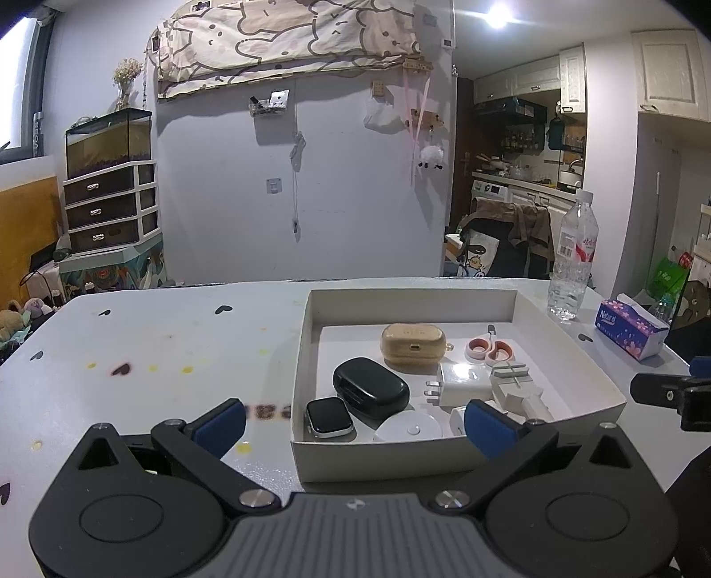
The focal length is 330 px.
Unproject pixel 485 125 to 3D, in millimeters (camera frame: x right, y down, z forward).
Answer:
(1363, -2064, 2803)

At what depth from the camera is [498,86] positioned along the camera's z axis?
7.304ft

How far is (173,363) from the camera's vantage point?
0.37m

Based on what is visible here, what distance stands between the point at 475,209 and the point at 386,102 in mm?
538

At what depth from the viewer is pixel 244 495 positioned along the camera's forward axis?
0.198 feet

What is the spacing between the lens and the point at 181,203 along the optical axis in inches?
42.83

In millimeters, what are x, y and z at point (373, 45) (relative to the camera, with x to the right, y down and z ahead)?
(67, -975, 852)

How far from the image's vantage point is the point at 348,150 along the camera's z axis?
1.08m

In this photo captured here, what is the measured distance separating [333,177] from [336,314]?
0.84m

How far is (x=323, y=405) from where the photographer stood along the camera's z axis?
0.30 metres

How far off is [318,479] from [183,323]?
347mm

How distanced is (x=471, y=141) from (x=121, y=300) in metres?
3.42

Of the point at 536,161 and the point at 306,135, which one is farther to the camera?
the point at 536,161

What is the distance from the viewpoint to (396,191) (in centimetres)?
116.9

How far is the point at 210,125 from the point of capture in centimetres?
96.1

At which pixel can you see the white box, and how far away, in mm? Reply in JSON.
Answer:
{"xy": [449, 458], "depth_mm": 231}

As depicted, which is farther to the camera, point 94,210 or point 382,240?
point 382,240
